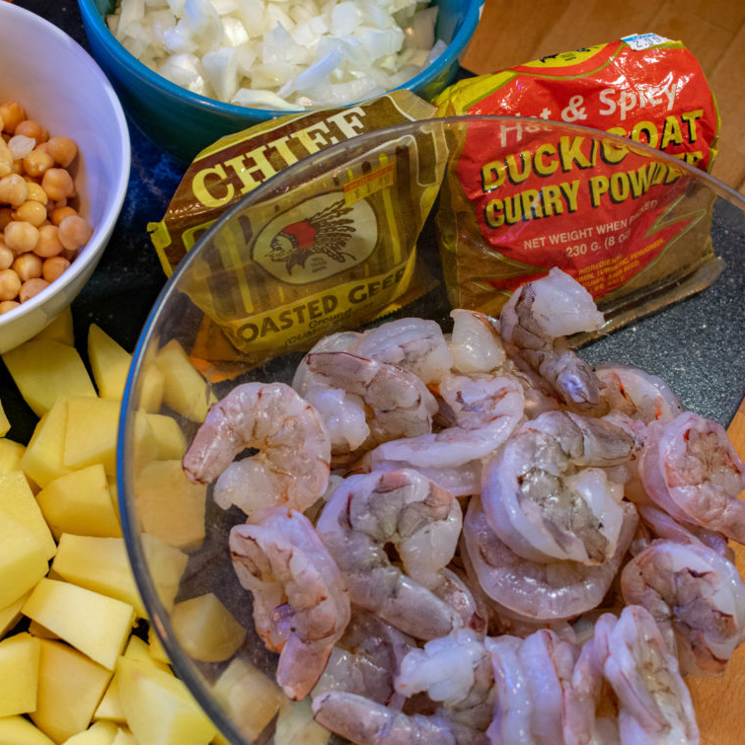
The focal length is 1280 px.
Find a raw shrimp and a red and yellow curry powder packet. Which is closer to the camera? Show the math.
Raw shrimp: at (291, 592), depth ≈ 35.3 cm
Red and yellow curry powder packet: at (580, 177), depth ≈ 44.5 cm
Compare the depths: 35.3 < 44.5
Closer to the camera: raw shrimp
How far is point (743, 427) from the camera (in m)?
0.45
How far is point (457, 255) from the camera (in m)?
0.46
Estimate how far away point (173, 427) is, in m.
0.40
